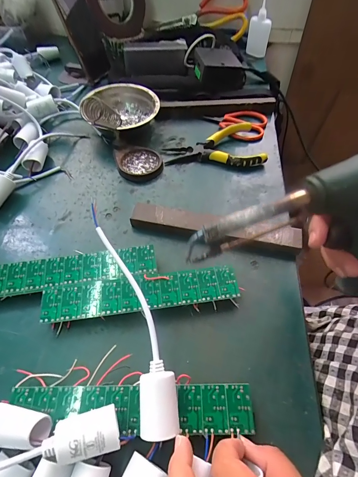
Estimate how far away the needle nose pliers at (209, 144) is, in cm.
44.2
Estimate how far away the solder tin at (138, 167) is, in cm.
42.8
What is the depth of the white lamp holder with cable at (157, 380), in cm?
26.4
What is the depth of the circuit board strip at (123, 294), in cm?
30.1
